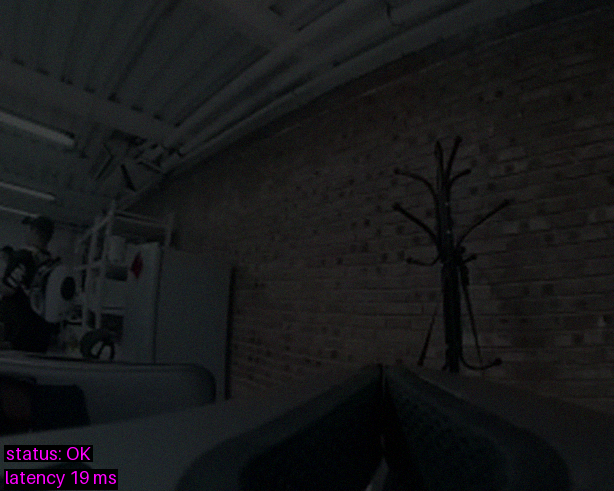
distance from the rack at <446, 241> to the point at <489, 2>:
1.1 m.
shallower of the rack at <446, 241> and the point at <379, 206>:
The rack at <446, 241>.
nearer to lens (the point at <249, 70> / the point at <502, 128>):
The point at <502, 128>.
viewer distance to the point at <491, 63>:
1.1 m.
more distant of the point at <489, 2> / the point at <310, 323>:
The point at <310, 323>.
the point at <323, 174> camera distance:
1.8 m.
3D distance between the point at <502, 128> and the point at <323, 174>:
1.0 m.
